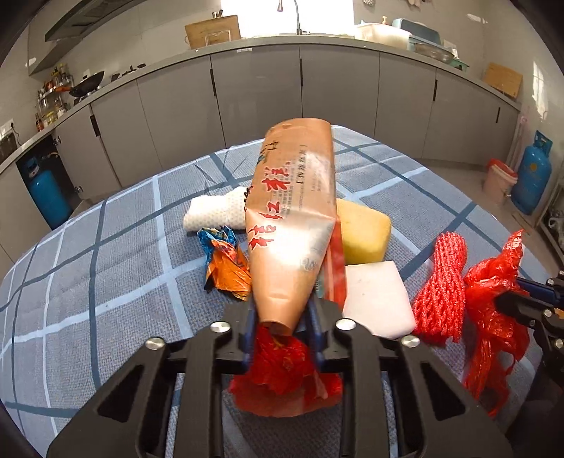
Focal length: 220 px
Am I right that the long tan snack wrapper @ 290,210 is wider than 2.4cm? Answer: yes
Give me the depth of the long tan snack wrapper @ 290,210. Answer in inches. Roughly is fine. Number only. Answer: 4
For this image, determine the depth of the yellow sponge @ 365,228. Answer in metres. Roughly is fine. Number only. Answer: 0.17
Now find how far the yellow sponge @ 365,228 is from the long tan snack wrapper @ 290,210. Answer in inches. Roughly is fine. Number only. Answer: 3
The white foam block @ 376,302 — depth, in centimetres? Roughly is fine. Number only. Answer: 12
